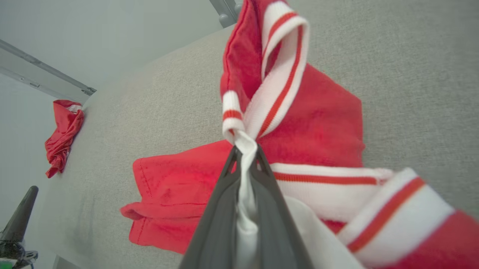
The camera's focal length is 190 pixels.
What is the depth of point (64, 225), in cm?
40.4
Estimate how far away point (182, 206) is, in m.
0.226
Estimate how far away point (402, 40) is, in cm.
19.4
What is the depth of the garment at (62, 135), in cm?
54.4
